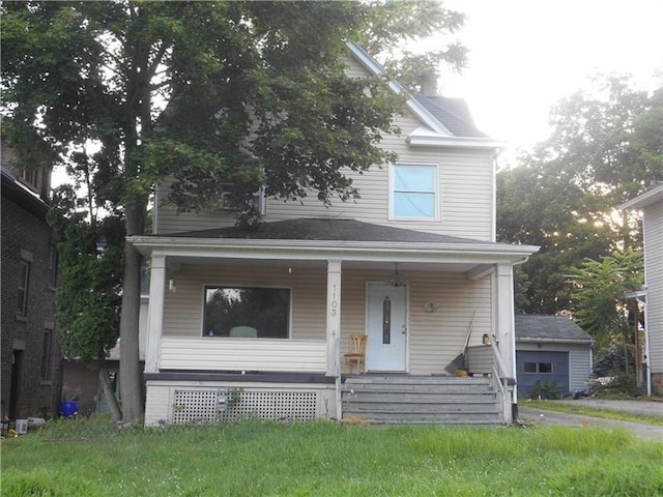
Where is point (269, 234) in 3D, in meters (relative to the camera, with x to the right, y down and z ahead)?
(-1.20, -0.27, 15.01)

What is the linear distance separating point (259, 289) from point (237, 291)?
18.6 inches

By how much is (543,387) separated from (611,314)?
11.9ft

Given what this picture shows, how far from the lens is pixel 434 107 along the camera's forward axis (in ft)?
62.8

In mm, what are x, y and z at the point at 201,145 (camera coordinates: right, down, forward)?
(-2286, -1812, 13508)

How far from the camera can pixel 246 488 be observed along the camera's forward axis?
7340mm

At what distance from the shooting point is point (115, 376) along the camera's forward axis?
2816 cm

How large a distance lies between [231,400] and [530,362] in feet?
54.9

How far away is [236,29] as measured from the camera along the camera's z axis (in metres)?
12.9

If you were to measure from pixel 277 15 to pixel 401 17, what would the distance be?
1115cm

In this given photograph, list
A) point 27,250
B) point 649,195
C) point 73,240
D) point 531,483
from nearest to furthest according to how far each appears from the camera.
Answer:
point 531,483
point 73,240
point 27,250
point 649,195

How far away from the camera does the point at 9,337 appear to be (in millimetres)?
18781

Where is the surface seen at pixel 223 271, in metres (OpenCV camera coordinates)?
(-2.33, 0.50, 16.56)

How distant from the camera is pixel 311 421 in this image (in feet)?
40.9

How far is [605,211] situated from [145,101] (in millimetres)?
28175

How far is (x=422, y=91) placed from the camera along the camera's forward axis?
71.7 ft

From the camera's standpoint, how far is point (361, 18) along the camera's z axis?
13.9m

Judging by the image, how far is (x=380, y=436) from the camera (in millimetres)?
10297

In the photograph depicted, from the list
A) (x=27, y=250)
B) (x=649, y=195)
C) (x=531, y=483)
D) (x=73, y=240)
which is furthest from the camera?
(x=649, y=195)

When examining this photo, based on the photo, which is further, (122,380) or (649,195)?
(649,195)

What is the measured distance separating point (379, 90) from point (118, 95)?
5437 millimetres

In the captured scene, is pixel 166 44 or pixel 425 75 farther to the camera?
pixel 425 75
